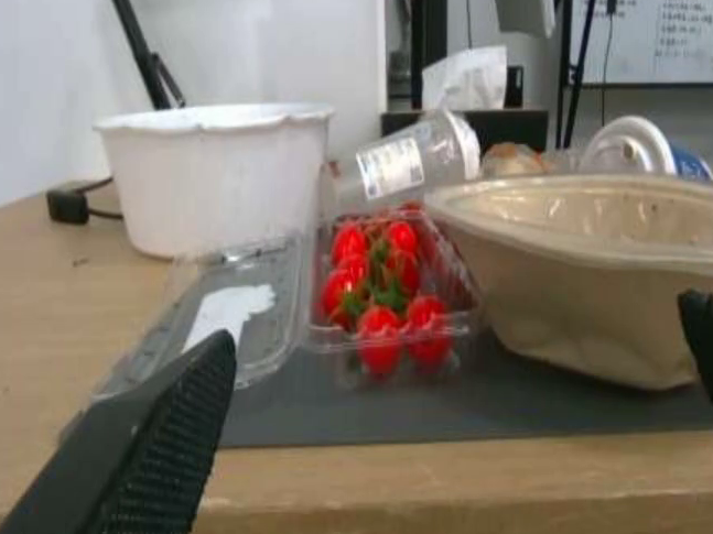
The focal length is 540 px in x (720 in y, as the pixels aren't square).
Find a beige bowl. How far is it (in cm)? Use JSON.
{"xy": [583, 261], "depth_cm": 21.9}
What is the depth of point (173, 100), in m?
0.664
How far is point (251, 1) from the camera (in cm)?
75.7
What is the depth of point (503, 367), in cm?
28.8
